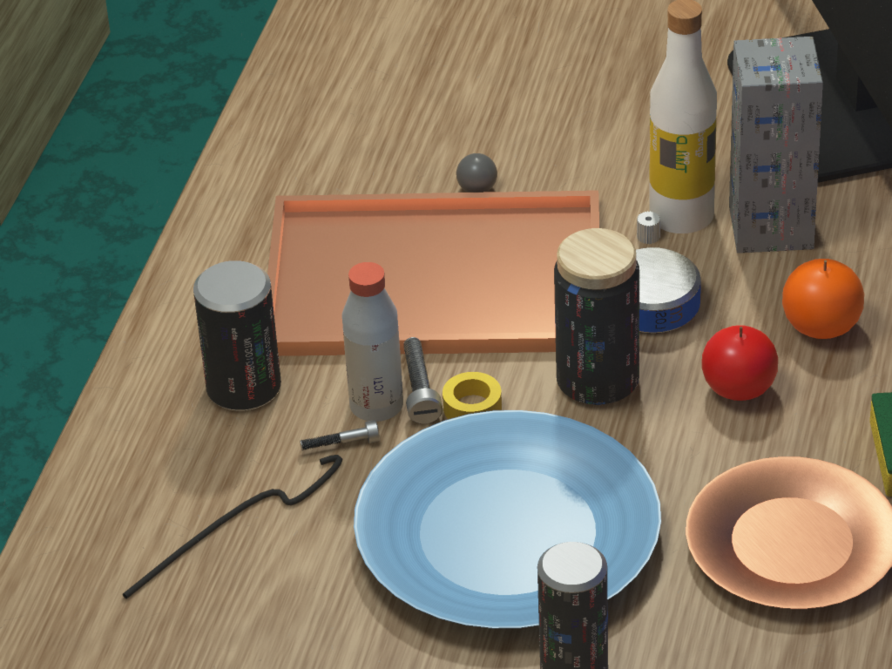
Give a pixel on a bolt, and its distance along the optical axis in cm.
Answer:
[344, 436], 251.4 cm

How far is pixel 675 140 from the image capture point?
2.65 meters

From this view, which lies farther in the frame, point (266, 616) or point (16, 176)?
point (16, 176)

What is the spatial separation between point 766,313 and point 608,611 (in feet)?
1.28

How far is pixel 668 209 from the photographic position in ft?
8.87

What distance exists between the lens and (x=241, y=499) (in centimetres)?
248.1

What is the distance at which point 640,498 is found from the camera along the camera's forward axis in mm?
2436

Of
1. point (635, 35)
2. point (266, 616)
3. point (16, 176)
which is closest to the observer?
point (266, 616)

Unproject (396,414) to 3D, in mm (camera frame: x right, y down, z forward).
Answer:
(-43, 69, 2551)

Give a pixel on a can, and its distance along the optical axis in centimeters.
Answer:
(666, 290), 260.6 centimeters

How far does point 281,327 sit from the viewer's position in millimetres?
2639

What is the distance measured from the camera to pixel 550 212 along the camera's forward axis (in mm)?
2746

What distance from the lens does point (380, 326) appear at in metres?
2.48

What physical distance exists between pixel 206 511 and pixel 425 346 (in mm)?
264

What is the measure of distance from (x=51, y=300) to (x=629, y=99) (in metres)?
1.48

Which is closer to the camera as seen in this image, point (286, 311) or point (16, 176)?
point (286, 311)

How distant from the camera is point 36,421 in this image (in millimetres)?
3961

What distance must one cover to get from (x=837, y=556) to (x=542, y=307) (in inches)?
15.62

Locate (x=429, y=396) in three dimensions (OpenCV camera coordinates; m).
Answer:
(-0.015, 0.053, 2.523)
